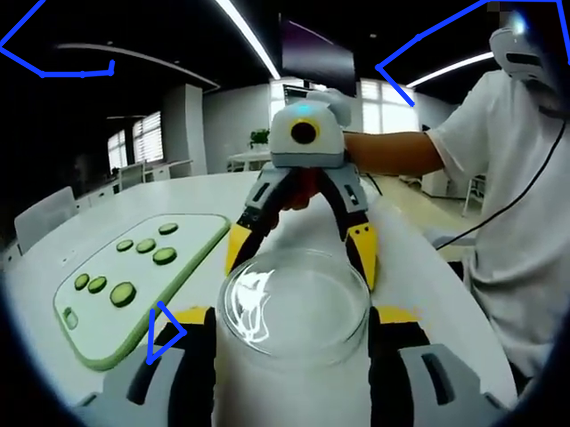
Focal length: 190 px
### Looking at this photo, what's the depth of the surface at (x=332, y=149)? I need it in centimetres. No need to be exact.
About 17 cm from the camera.

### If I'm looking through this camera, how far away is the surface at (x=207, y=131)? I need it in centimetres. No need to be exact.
440 cm.

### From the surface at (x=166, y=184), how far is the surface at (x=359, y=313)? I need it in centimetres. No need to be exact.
approx 86 cm

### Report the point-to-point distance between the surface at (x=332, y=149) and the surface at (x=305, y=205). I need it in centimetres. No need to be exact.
Somewhere around 9 cm.

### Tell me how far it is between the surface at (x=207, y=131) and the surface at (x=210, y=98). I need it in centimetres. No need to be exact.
approx 97 cm

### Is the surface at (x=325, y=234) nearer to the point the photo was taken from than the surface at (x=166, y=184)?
yep

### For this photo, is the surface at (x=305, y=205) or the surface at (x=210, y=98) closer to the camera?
It's the surface at (x=305, y=205).

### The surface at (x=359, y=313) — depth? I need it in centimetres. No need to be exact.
The depth is 11 cm.

